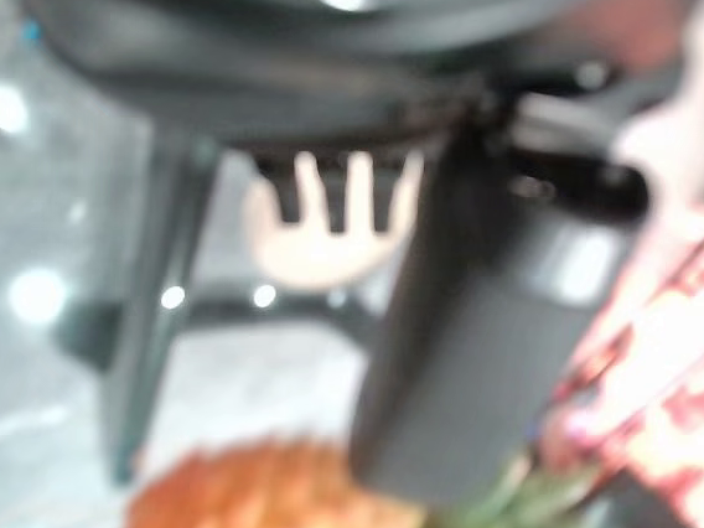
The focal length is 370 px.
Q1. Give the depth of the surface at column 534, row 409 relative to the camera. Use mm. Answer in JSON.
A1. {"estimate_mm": 74}

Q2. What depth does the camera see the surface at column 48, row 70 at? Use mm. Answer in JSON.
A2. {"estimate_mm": 209}

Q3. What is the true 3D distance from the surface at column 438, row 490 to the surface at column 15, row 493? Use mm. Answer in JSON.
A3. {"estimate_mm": 499}

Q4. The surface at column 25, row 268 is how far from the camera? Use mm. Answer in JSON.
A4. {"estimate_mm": 263}

